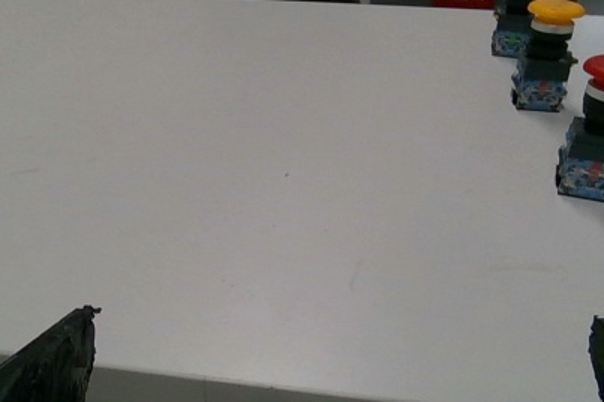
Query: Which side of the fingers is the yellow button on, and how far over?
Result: right by 6.9in
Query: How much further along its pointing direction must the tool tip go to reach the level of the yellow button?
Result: 13.5in
